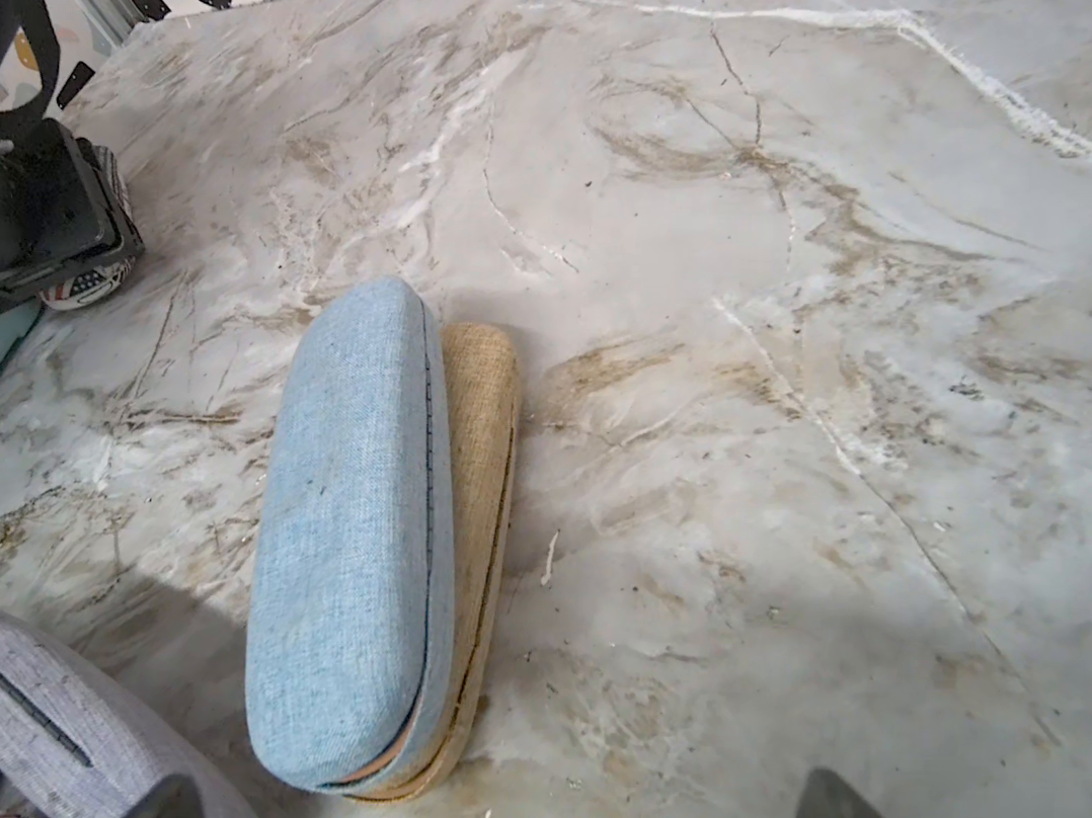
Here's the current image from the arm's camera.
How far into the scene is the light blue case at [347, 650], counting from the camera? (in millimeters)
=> 171
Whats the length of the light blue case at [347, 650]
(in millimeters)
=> 153
